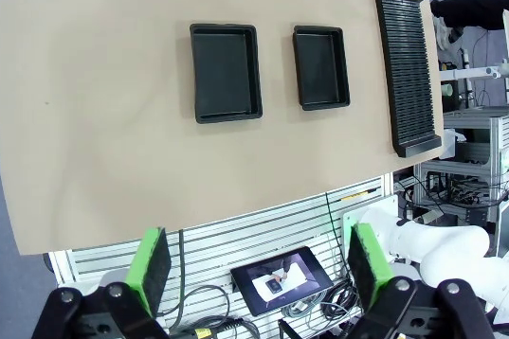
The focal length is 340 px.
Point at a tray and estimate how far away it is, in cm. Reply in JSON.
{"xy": [226, 62], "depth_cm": 68.1}
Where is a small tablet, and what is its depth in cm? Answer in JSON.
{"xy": [274, 282], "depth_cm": 83.3}
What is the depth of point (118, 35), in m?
0.583
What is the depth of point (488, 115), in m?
1.693
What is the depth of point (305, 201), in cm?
94.1
